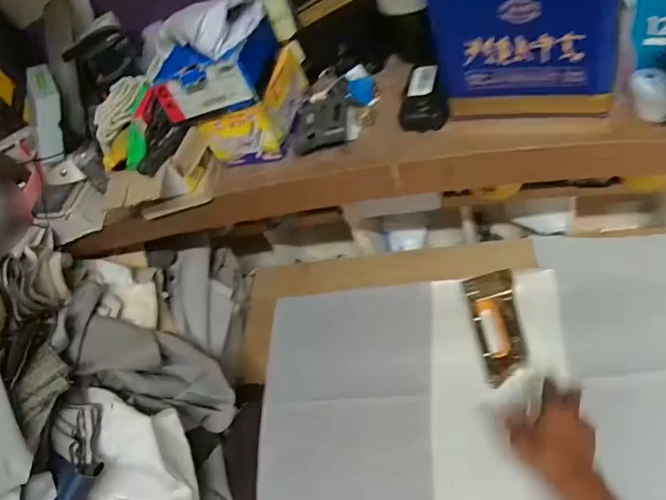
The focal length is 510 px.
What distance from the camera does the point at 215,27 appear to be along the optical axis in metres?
0.446

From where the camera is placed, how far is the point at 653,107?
1.325 feet

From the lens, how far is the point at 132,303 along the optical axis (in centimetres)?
67.5

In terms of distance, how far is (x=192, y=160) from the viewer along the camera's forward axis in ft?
1.749

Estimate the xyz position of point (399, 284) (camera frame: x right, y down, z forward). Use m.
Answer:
(0.107, 0.055, 0.803)

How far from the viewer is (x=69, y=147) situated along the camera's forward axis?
1.958ft

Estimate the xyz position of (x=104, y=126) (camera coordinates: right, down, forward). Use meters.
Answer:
(-0.278, -0.146, 0.542)

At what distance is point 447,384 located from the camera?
672mm

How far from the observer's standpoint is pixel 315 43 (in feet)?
2.079

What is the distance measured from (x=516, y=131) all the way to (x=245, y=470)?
2.035ft

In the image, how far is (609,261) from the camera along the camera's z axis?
0.675m

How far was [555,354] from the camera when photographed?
25.14 inches

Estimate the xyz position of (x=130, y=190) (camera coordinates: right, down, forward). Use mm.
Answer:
(-226, -67, 520)
